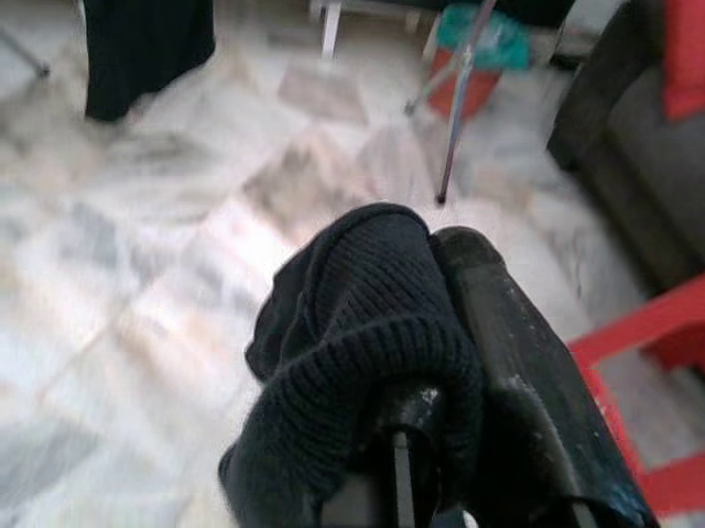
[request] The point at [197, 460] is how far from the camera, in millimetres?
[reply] Depth: 745 mm.
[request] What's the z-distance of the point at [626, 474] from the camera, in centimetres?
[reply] 6.6 cm or so.
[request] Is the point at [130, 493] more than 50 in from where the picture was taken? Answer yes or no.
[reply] No
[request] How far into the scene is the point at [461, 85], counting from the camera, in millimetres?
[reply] I'd say 1104 mm.
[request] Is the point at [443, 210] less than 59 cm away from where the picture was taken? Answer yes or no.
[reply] No
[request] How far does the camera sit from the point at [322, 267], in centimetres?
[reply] The camera is 7.6 cm from the point at [322, 267].
